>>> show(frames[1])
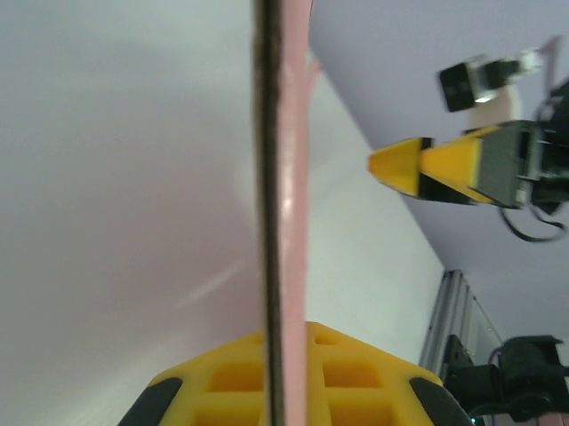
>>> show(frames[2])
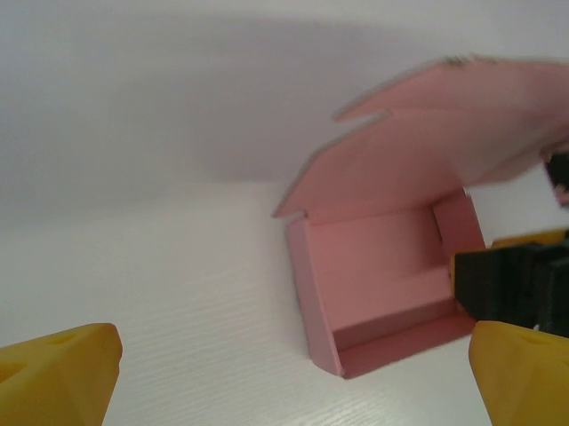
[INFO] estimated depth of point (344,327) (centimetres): 26.8
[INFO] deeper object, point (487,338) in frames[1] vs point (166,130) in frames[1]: point (487,338) in frames[1]
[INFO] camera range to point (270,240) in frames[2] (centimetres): 26.2
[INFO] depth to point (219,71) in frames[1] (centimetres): 44.9
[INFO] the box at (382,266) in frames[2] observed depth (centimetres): 29.1
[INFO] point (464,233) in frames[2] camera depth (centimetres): 29.1
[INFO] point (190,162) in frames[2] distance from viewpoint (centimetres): 25.3
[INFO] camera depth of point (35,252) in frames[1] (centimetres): 21.4
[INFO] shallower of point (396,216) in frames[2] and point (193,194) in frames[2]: point (193,194) in frames[2]
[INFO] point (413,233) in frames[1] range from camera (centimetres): 69.1
